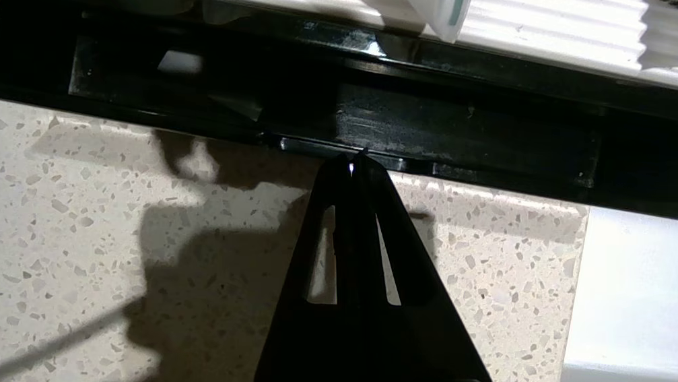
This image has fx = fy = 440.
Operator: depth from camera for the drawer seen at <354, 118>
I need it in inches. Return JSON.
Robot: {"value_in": 6.2}
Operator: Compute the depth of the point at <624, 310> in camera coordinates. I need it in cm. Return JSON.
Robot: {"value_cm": 33.1}
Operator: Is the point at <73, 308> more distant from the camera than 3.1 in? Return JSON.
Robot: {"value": true}
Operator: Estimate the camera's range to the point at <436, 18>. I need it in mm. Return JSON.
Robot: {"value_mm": 95}
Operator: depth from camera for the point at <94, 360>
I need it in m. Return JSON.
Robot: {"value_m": 0.167}
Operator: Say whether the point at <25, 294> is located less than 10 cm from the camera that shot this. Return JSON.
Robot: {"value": false}
